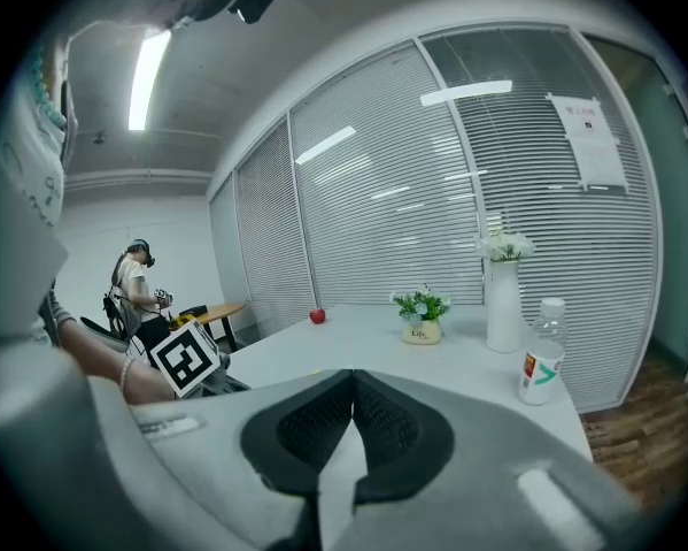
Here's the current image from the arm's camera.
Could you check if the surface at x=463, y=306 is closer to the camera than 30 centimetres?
no

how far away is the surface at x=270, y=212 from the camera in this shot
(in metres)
1.506 metres

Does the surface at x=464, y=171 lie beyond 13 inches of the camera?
yes

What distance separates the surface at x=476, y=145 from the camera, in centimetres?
58.0 centimetres

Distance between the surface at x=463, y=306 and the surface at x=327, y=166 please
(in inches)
46.4 inches

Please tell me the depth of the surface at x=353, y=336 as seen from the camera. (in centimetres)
64.2 centimetres

